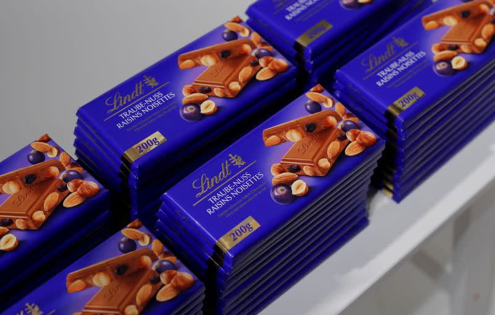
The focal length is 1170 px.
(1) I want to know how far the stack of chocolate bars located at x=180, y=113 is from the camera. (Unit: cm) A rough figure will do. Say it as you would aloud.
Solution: ninety-eight centimetres
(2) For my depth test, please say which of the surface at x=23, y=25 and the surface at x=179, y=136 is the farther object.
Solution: the surface at x=23, y=25
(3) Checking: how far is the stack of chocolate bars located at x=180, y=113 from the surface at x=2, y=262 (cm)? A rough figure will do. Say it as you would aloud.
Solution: nineteen centimetres
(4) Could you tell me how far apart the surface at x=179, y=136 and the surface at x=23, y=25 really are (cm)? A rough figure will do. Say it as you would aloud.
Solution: thirty-one centimetres
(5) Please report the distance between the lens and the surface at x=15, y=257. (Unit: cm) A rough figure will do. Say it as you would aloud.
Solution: ninety-one centimetres
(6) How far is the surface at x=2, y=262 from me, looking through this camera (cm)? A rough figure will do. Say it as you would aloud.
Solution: ninety centimetres
